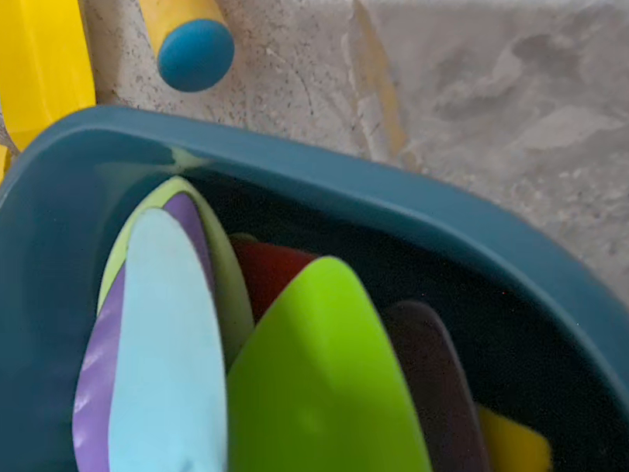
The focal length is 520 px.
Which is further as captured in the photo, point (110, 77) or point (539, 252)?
point (110, 77)

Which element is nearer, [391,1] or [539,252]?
[539,252]

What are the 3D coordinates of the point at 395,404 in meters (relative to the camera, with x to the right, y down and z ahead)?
(0.013, 0.027, 0.092)

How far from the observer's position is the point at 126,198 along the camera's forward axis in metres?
0.15

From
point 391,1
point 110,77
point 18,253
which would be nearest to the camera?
point 18,253

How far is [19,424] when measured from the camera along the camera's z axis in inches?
6.07

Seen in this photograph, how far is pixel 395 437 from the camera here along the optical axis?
9.2 cm

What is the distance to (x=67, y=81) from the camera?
0.21m

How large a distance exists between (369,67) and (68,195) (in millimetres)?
94

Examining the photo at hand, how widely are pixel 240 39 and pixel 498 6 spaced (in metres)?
0.08

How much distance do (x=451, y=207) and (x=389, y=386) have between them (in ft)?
0.11

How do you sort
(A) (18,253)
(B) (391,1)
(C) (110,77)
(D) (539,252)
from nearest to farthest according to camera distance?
(D) (539,252)
(A) (18,253)
(B) (391,1)
(C) (110,77)

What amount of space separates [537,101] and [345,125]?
4.9 centimetres

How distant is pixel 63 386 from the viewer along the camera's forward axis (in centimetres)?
16.4

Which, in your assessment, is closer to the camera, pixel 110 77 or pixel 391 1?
pixel 391 1

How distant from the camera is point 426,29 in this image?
153 millimetres

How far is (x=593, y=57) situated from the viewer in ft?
0.44

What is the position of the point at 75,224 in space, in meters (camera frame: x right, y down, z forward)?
(-0.073, -0.003, 0.147)

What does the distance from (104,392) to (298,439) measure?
0.07 m

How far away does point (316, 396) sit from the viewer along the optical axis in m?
0.10

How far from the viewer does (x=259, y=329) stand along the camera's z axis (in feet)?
0.35

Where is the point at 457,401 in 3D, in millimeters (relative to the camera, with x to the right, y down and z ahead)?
(24, 27, 97)

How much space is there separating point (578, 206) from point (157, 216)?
0.311ft
